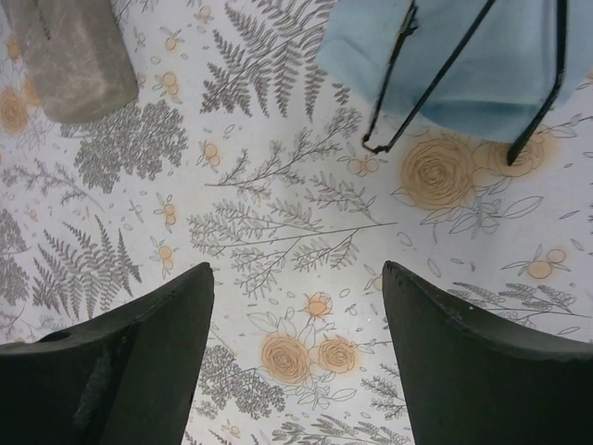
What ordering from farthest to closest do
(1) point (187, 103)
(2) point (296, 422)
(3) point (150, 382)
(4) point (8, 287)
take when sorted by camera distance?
(4) point (8, 287)
(2) point (296, 422)
(1) point (187, 103)
(3) point (150, 382)

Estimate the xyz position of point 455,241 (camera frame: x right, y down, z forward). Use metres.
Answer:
(0.092, 0.009, 0.214)

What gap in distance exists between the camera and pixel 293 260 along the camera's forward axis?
255 millimetres

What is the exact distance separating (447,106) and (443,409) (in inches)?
6.14

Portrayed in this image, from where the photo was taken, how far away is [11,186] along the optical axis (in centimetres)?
34.7

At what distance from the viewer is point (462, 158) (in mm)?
204

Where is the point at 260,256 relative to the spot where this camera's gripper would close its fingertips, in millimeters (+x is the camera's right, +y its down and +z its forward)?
(-27, 2, 114)

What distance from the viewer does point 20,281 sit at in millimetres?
372

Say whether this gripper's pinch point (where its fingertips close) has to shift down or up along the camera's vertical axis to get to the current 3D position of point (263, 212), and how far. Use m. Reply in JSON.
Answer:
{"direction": "up", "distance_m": 0.029}

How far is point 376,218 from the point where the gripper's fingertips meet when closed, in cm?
9.6

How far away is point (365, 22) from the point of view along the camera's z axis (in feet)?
0.678

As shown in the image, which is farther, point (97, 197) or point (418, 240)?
point (97, 197)

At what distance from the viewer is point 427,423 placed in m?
0.099

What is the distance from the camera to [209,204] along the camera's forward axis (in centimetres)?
27.0

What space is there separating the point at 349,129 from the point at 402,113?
0.106 ft

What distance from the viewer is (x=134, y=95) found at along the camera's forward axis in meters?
0.272

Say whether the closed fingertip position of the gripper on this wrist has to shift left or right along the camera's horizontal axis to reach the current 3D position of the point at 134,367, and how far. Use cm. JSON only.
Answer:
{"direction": "left", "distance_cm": 3.5}

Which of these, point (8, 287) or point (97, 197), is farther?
point (8, 287)

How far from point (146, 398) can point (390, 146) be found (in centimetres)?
17.9

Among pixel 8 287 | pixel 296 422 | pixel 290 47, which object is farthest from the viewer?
pixel 8 287

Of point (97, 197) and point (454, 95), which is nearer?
point (454, 95)

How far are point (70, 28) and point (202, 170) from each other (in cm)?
12.5

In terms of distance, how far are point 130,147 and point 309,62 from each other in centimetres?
15.9

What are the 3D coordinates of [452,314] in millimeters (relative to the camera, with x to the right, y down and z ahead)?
(38, 22, 89)

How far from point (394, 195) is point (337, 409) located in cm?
16.4

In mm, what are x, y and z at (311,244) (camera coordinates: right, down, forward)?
(8, 12, 247)

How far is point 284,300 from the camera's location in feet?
0.866
